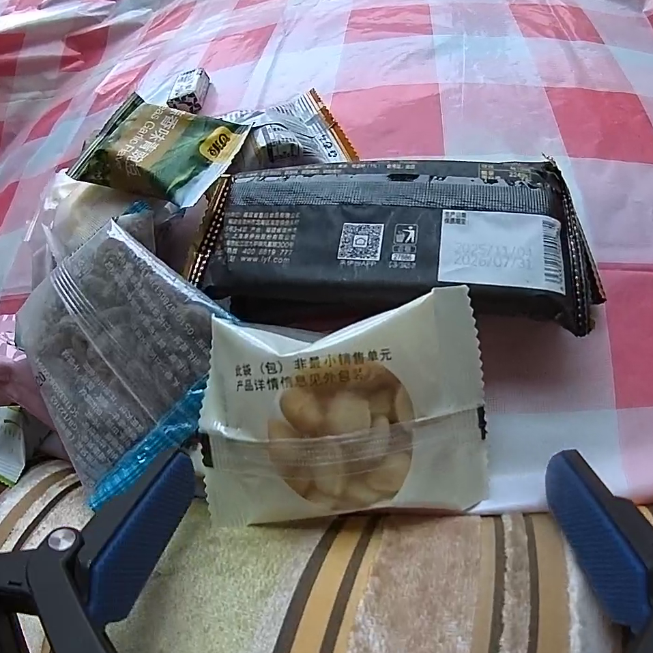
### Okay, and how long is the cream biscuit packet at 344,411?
0.079 m

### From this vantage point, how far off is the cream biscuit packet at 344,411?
0.103 m

